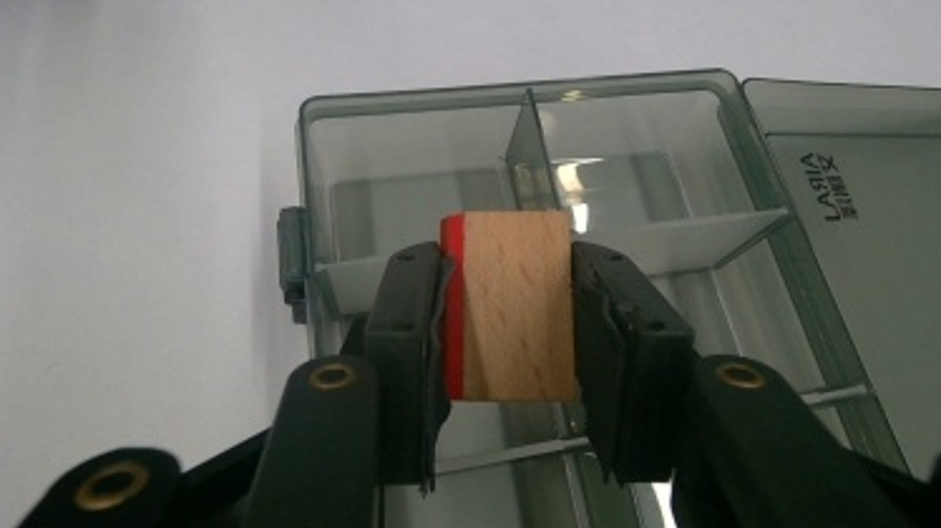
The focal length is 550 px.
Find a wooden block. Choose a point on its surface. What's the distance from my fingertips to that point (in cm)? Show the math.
Where the fingertips would meet: pixel (502, 283), depth ≈ 11.2 cm
Wooden block: pixel (506, 330), depth ≈ 8.5 cm
Ahead = object depth - fingertip depth = 8.5 - 11.2 = -2.7 cm
Right of the fingertips ≈ -0.1 cm
Down from the fingertips ≈ 0.6 cm
Straight-line distance = √(ahead² + right² + down²) = √((-2.7)² + (-0.1)² + 0.6²) = 2.8 cm
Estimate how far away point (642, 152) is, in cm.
20.0
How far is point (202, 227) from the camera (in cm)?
17.5
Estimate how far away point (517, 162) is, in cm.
17.5
